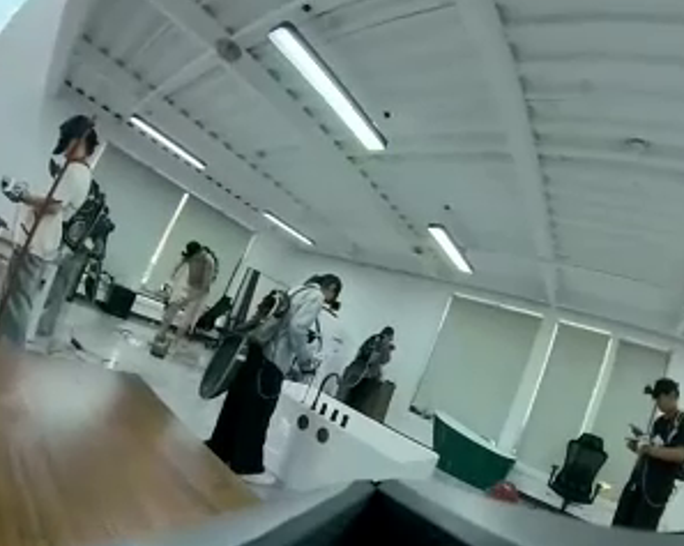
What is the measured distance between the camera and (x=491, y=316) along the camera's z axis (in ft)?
14.909

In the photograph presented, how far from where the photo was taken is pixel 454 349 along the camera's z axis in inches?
181.99

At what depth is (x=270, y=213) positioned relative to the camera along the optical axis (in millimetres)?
4827

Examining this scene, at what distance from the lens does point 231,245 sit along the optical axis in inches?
194.28

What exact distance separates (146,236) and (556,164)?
4.742 meters

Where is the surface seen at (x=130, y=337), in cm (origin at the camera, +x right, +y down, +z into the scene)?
(-264.7, 76.6, 394.3)

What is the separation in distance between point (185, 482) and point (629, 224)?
349.4 centimetres

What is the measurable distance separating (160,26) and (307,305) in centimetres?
273.9

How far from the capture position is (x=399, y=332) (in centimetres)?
481.4

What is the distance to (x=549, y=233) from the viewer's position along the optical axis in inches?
119.36

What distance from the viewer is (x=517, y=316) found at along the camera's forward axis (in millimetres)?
4399

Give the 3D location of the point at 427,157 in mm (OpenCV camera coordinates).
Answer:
(752, -1039, 2998)

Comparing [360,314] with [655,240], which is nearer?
[655,240]

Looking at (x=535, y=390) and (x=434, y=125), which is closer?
(x=434, y=125)

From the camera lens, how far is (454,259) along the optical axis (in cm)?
397.6

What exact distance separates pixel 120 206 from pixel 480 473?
5.687 metres

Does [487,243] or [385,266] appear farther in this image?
[385,266]

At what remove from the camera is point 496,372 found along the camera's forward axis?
4.276 meters

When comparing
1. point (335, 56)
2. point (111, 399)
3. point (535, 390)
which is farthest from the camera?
point (535, 390)

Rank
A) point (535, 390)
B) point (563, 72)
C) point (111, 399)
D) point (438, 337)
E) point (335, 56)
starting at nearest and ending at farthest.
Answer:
point (111, 399) → point (563, 72) → point (335, 56) → point (535, 390) → point (438, 337)

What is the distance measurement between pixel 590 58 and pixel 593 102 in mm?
320

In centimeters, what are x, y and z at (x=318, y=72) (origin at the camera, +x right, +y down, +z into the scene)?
(-14.9, -123.3, 200.1)

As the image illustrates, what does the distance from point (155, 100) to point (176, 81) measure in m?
0.611
